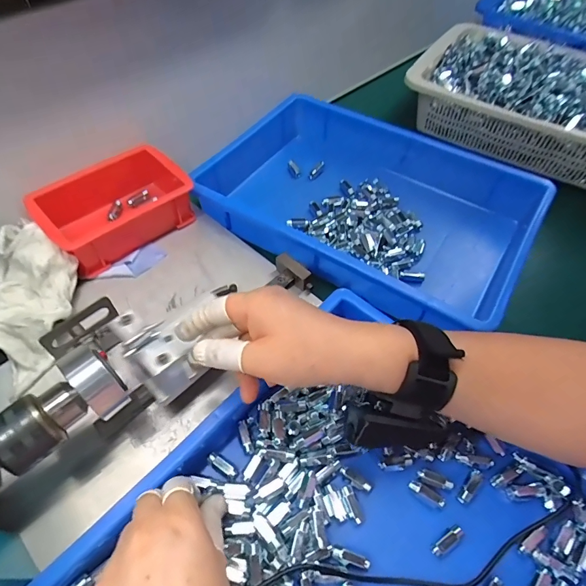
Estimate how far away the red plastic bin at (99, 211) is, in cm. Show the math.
Opposite edges: (52, 241), (181, 168)
True size ≈ 16.4 cm
Apparent size = √((181 - 52)² + (241 - 168)²) = 148 px
Focal length ≈ 400 px
Distance = focal length × true size / apparent size = 400 × 16.4 / 148 = 44.3 cm
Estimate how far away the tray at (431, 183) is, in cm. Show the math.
Opposite edges: (198, 166), (518, 278)
True size ≈ 41.9 cm
Apparent size = √((518 - 198)² + (278 - 166)²) = 339 px
Distance = focal length × true size / apparent size = 400 × 41.9 / 339 = 49.4 cm
